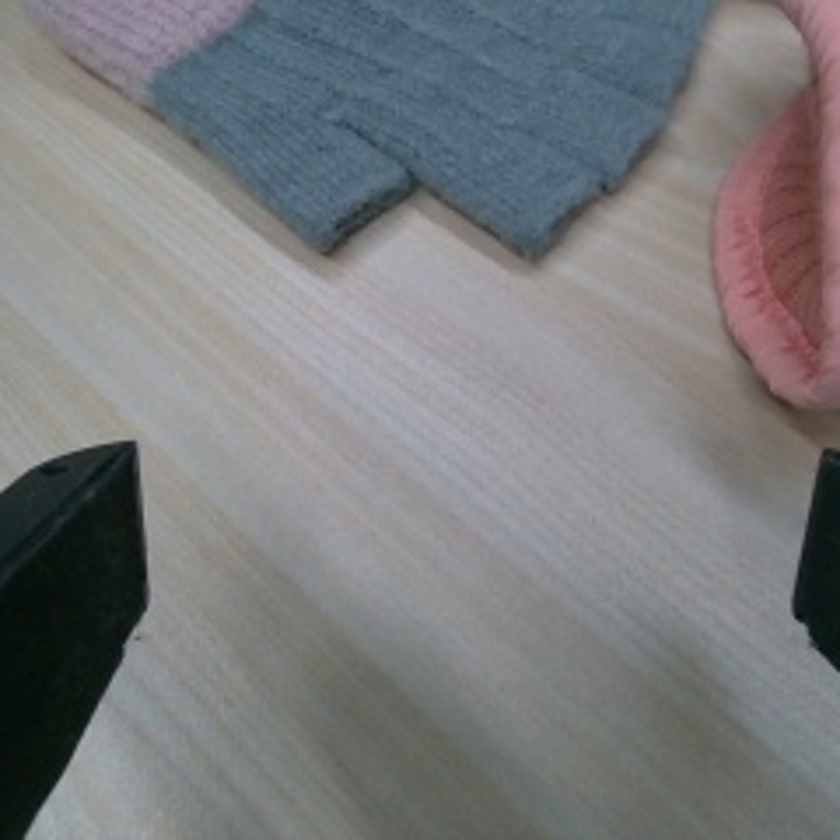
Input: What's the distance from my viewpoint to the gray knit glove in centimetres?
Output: 16.9 cm
